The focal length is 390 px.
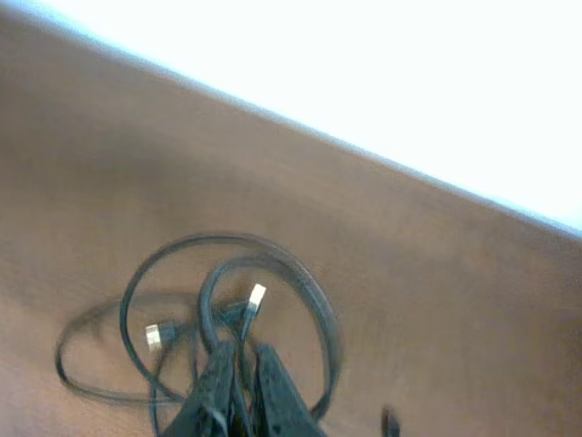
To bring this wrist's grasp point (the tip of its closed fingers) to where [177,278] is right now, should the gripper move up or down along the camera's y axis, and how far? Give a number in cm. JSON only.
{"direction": "down", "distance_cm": 3.7}

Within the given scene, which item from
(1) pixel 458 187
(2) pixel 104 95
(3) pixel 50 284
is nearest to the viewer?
(3) pixel 50 284

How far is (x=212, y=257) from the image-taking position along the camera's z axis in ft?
1.59

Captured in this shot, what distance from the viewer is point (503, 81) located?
0.50m

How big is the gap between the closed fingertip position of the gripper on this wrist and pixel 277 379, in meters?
0.02

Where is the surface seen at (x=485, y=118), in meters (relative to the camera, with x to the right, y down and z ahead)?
(0.255, -0.132, 0.547)

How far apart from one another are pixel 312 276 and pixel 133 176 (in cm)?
27.1

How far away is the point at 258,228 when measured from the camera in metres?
0.52

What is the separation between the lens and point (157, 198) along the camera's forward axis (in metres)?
0.51

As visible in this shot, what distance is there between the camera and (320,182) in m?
0.59

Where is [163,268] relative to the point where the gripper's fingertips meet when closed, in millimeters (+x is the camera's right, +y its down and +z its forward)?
(-144, 26, 365)

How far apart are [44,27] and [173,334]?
1.860 feet

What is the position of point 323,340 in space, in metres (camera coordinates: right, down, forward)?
(0.036, 0.142, 0.466)

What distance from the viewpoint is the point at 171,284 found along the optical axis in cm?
45.2

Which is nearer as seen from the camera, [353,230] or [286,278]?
[286,278]

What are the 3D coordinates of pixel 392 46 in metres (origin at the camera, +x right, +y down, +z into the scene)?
(0.126, -0.216, 0.509)

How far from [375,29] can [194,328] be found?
42.0 cm

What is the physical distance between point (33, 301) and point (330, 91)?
0.47 metres

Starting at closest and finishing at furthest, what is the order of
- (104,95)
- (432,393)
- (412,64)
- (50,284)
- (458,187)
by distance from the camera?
1. (50,284)
2. (432,393)
3. (412,64)
4. (104,95)
5. (458,187)

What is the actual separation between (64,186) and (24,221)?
0.215ft

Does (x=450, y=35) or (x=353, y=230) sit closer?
(x=450, y=35)

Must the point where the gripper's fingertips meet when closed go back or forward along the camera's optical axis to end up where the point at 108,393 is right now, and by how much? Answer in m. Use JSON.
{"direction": "forward", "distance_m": 0.283}

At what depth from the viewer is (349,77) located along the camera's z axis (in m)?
0.56

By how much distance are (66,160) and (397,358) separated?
1.611ft

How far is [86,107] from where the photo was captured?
0.55 meters

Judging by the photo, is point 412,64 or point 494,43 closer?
point 494,43

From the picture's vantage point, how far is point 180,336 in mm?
425
